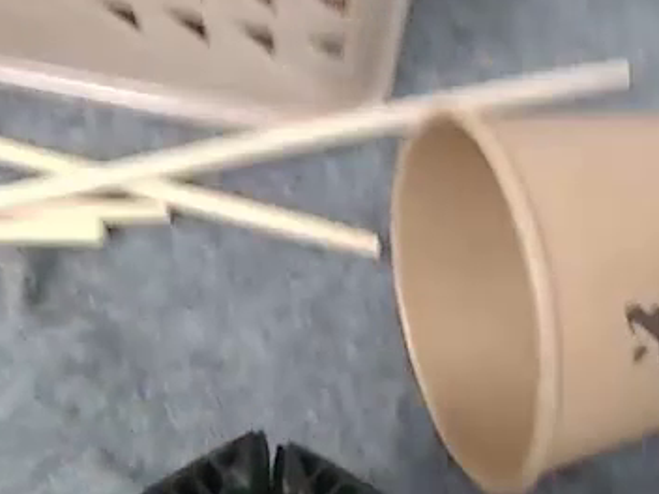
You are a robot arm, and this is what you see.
### Which of these is closer to the viewer: the point at [637, 191] or the point at [186, 180]?
point at [637, 191]

### need distance the point at [175, 118] to the tipped brown paper cup at pixel [648, 290]
I need it in metres. Digits only.
0.132

### What is the distance between the point at [70, 420] and the point at [263, 141], measured point to point in metres? Digits only.
0.082

### What's the depth to the tipped brown paper cup at pixel [648, 290] in metres? Digits only.
0.130

